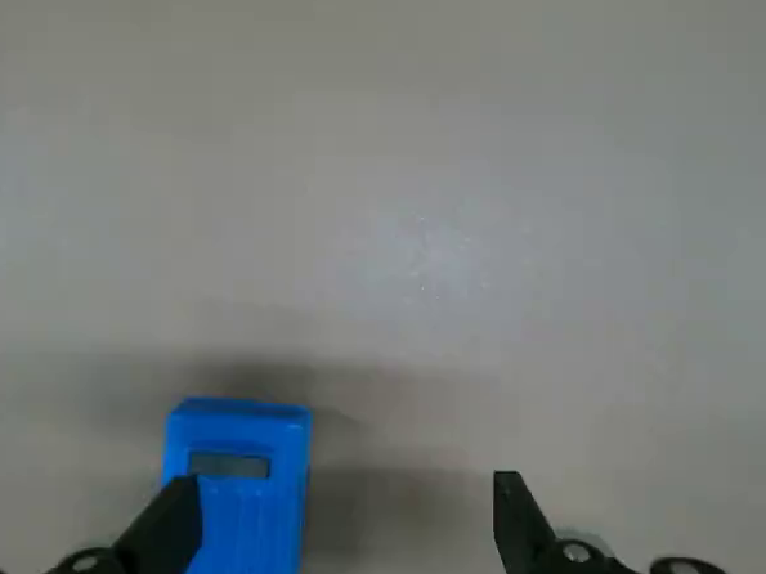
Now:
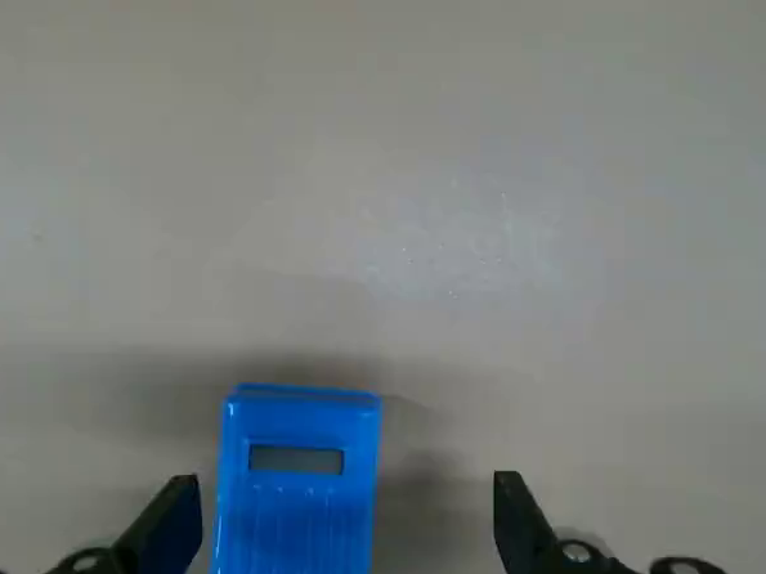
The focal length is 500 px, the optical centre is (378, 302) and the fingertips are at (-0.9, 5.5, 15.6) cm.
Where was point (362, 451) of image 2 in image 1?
[288, 458]
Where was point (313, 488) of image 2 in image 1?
[243, 489]
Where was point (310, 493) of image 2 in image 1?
[240, 494]
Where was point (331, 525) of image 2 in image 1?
[259, 522]
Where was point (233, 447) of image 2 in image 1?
[175, 453]
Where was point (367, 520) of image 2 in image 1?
[291, 519]
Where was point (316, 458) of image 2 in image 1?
[245, 464]
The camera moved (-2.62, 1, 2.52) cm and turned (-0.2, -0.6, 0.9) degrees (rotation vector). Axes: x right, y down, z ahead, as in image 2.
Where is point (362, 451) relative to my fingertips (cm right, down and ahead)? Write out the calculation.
In image 1: (288, 458)
Lens distortion: small
Corrected for the turn = (288, 458) rotated by (0.2, 0.6, -0.9) degrees = (296, 457)
Parallax in x = 296 − 362 = -66 px
Pixels from centre = 296 − 378 = -82 px
Depth = (focal length × move right − pixels from centre × move ahead) / parallax = (500 × (-2.62) − (-82) × 2.52) / (-66) = (-1310 − (-206.64)) / (-66) = -1103.36 / (-66) = 16.7 cm
Right of the camera = (x − centre x) × depth / focal length = (362 − 378) × 16.7 / 500 = -0.5 cm
Down from the camera = (y − centre y) × depth / focal length = (451 − 302) × 16.7 / 500 = 5.0 cm
From the fingertips = (right, down, depth) − fingertips = (-0.5, 5.0, 16.7) − (-0.9, 5.5, 15.6) = (0.4, -0.5, 1.1) cm
Between the fingers? maybe
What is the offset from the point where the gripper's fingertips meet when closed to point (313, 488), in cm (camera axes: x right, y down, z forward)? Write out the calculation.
In image 1: (243, 489)
Lens distortion: small
Corrected for the turn = (243, 489) rotated by (0.2, 0.6, -0.9) degrees = (252, 489)
Parallax in x = 252 − 313 = -61 px
Pixels from centre = 252 − 378 = -126 px
Depth = (focal length × move right − pixels from centre × move ahead) / parallax = (500 × (-2.62) − (-126) × 2.52) / (-61) = (-1310 − (-317.52)) / (-61) = -992.48 / (-61) = 16.3 cm
Right of the camera = (x − centre x) × depth / focal length = (313 − 378) × 16.3 / 500 = -2.1 cm
Down from the camera = (y − centre y) × depth / focal length = (488 − 302) × 16.3 / 500 = 6.1 cm
From the fingertips = (right, down, depth) − fingertips = (-2.1, 6.1, 16.3) − (-0.9, 5.5, 15.6) = (-1.2, 0.6, 0.7) cm
Between the fingers? maybe
